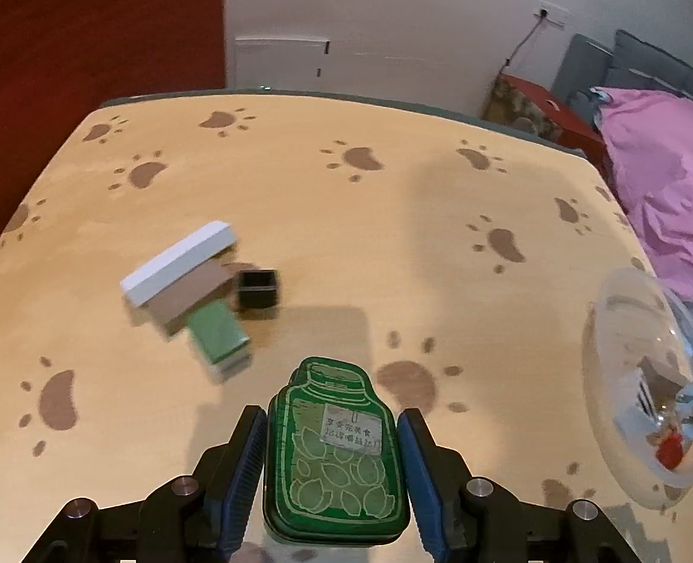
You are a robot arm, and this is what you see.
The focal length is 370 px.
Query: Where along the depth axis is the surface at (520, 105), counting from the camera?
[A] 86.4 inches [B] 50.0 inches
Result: [B]
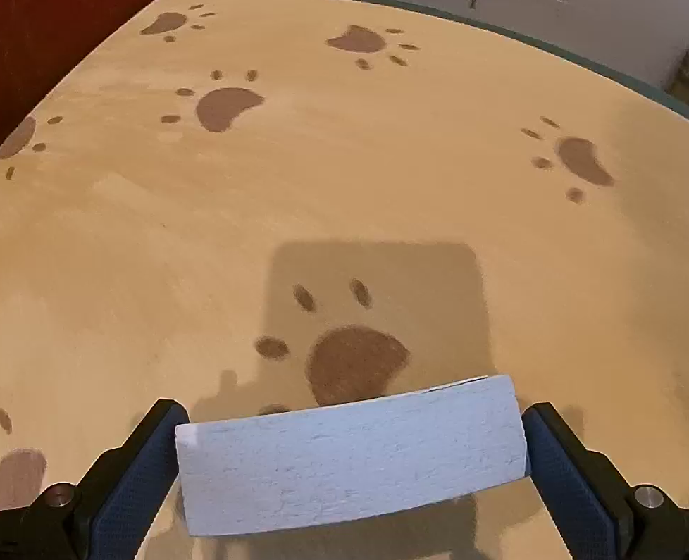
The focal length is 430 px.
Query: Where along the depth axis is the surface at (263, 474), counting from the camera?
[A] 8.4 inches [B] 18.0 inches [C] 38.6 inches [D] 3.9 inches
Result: [D]
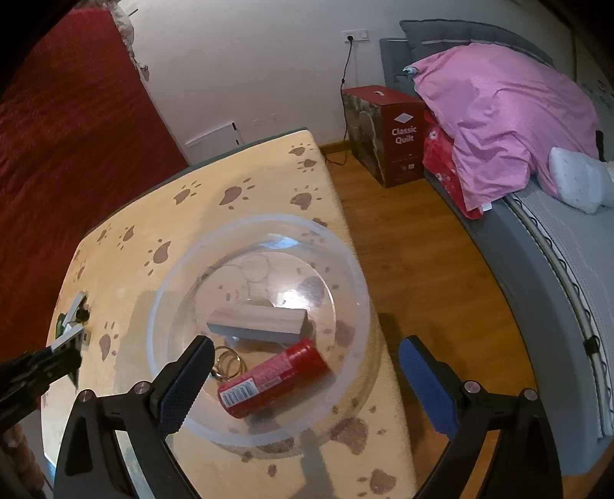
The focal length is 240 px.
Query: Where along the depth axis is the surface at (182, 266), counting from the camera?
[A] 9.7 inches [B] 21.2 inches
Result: [A]
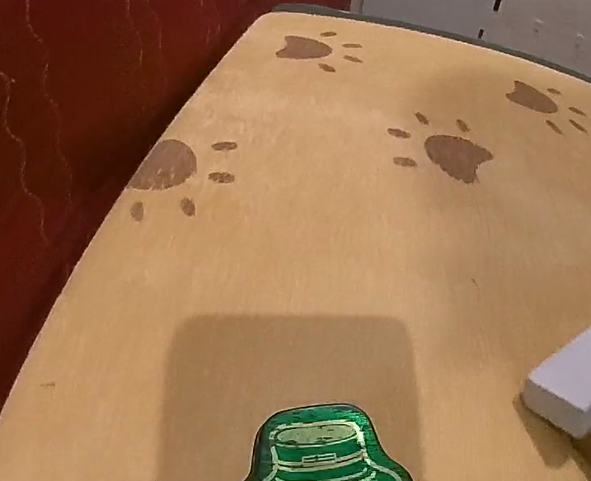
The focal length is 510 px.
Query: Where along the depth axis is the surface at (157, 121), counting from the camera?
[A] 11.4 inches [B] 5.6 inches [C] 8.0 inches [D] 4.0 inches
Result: [A]
